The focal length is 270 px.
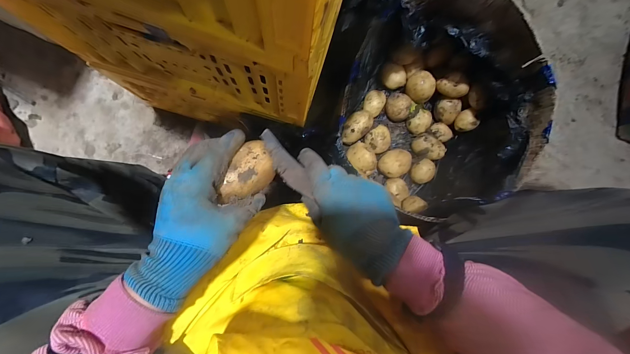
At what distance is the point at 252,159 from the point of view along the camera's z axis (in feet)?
0.925

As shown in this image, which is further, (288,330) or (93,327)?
(288,330)

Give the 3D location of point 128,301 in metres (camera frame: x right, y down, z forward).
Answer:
(-0.151, 0.101, 0.214)

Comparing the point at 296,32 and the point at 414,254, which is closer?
the point at 296,32

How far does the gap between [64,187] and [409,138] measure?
729 mm

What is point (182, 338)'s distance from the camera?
0.874 feet

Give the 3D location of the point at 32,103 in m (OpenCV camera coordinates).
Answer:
(-0.722, -0.188, 0.677)

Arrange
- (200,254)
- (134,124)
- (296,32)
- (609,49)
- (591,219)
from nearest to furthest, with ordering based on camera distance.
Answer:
1. (296,32)
2. (200,254)
3. (591,219)
4. (134,124)
5. (609,49)

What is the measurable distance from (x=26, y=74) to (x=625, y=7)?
6.495 feet

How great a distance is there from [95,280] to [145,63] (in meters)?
0.329

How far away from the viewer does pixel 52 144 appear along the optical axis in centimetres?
67.7

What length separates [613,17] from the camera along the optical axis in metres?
0.939

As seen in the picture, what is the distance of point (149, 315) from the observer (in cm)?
21.8

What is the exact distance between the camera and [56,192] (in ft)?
0.944

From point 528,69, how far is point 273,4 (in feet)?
2.150

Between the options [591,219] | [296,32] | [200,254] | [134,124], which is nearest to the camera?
[296,32]

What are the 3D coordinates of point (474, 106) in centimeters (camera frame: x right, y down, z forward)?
(41.8, -18.6, 69.4)

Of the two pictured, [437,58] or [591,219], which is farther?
[437,58]

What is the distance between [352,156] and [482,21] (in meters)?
0.436

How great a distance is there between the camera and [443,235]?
36.3 cm

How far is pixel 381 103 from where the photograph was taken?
2.374ft

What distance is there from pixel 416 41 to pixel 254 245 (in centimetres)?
59.3

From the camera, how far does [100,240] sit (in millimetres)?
278
